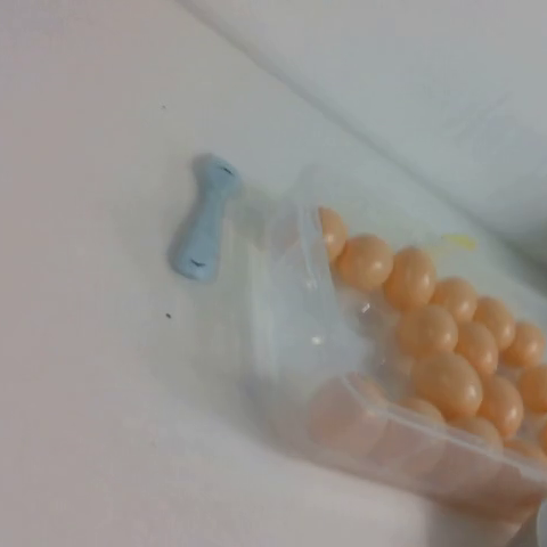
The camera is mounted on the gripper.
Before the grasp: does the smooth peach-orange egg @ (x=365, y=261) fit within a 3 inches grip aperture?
Yes.

